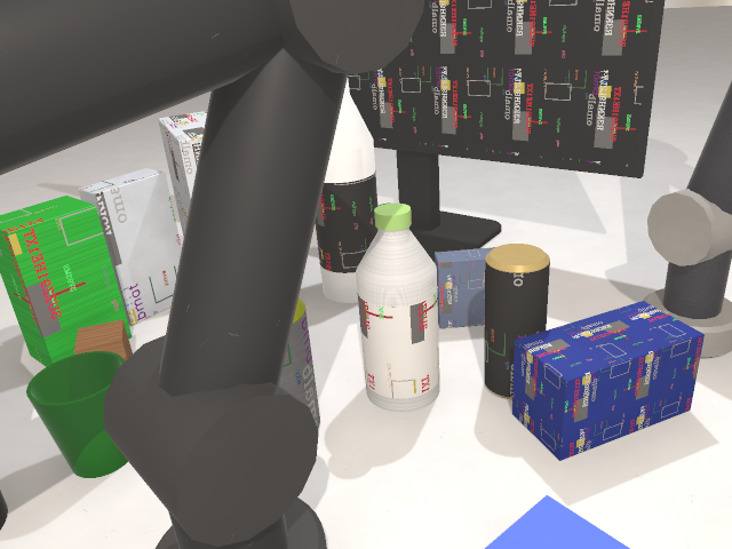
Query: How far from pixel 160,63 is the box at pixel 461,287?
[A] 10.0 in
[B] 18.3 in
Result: [B]
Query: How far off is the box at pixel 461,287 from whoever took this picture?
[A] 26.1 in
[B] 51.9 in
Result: [A]
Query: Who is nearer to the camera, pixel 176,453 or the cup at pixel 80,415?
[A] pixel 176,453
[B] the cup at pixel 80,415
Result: [A]
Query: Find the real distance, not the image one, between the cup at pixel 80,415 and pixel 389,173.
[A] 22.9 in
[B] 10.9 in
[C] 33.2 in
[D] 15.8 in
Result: [C]
